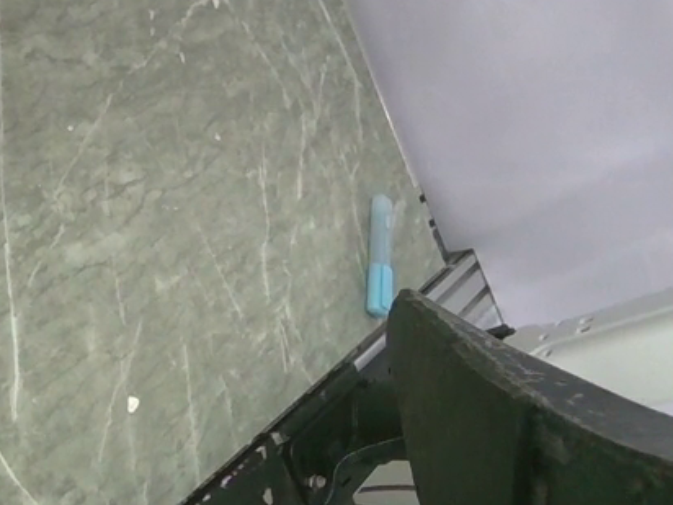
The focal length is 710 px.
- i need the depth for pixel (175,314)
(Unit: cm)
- 47.2 centimeters.
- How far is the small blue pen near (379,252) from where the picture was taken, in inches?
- Its depth is about 26.3 inches.
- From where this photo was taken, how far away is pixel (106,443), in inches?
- About 16.2 inches from the camera.
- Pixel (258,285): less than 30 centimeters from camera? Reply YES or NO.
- NO
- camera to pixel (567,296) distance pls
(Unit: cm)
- It's roughly 78.8 centimeters from the lens.
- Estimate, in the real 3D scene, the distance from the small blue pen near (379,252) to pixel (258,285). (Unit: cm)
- That's roughly 16.0 centimeters.
